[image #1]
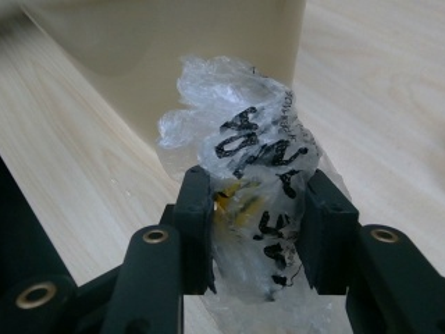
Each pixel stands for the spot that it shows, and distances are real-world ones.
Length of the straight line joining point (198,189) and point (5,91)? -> 28.5 cm
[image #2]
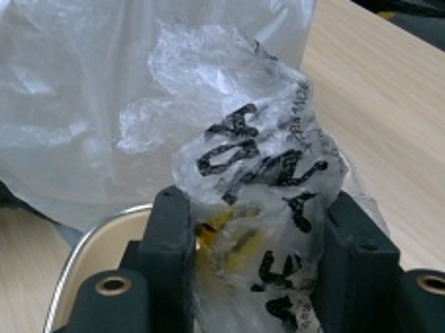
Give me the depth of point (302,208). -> 8.7 cm
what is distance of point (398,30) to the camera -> 56.7 cm
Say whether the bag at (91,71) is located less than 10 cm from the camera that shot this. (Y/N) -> N
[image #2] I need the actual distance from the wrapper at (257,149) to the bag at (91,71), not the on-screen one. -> 14.1 cm
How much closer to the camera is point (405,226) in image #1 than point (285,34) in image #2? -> 6.7 cm
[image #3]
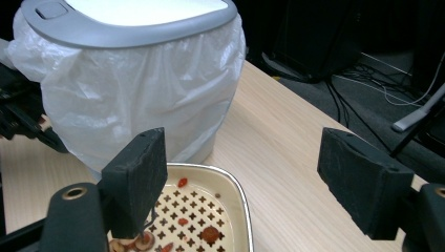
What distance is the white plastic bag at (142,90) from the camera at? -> 20.9 cm
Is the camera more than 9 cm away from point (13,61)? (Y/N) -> Y
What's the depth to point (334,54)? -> 164.9 cm
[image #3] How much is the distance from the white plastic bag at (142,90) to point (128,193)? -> 16.0 cm
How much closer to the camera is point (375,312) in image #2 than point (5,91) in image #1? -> 20.4 cm
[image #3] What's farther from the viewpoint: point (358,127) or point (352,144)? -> point (358,127)
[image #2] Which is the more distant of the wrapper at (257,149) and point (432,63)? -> point (432,63)
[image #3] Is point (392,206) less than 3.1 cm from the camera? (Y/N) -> N
